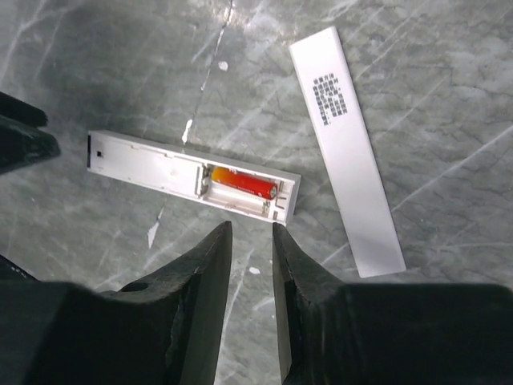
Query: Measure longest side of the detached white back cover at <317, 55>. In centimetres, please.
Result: Somewhere around 15.0 cm.
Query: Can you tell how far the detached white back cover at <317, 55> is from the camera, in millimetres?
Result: Somewhere near 180 mm.
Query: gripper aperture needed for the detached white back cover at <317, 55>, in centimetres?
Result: Probably around 2.8 cm.
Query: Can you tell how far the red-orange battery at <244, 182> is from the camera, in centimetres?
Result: Maybe 18.8 cm.
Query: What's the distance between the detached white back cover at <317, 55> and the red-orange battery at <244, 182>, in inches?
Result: About 3.3 in apart.
